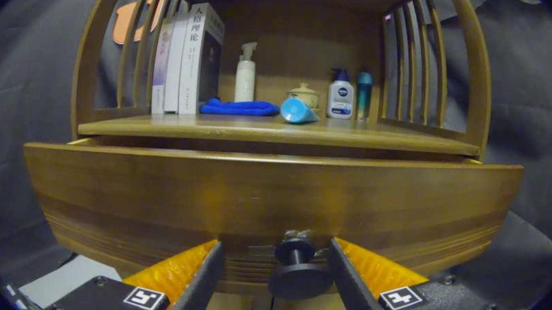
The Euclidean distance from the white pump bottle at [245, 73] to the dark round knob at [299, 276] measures 51.8cm.
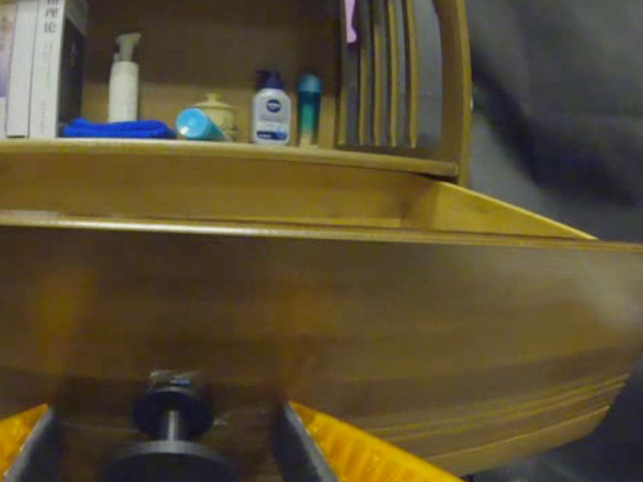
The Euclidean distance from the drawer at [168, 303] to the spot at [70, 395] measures 5.5cm.
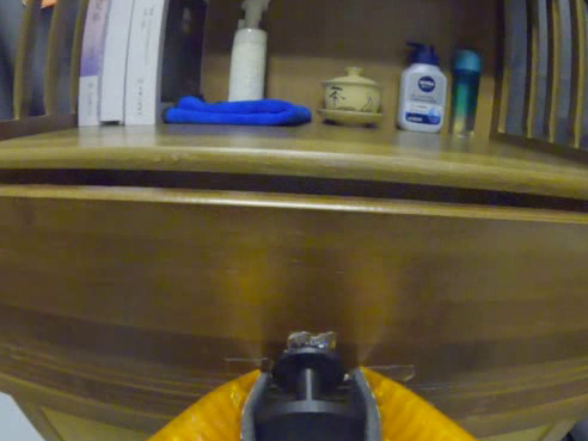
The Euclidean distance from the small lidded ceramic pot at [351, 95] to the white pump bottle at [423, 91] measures 10.8cm.
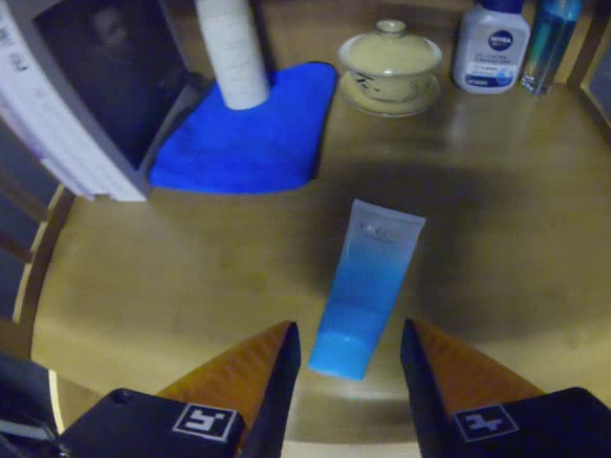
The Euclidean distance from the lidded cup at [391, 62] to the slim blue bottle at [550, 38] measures 17.2cm.
